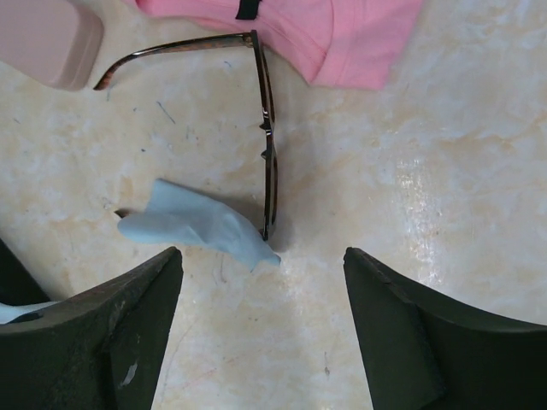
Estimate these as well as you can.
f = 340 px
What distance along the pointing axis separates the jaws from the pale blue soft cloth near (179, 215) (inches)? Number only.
3.6

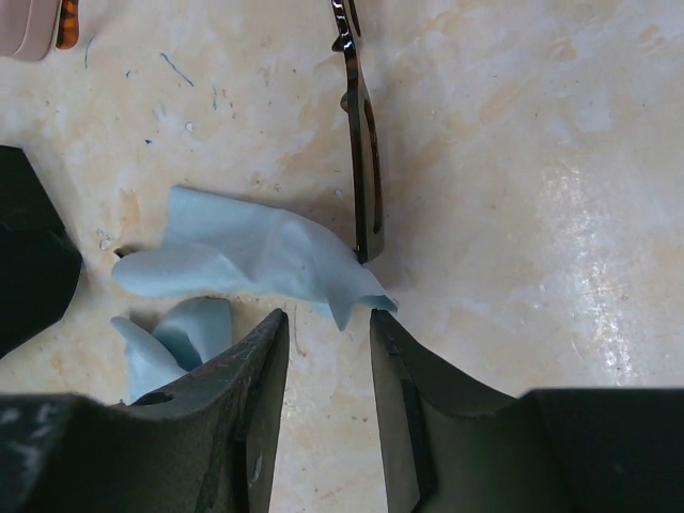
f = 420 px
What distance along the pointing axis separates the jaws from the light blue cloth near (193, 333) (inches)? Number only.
1.1

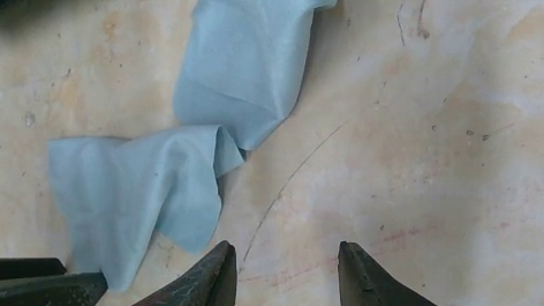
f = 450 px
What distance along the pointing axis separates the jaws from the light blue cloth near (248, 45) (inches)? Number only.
3.5

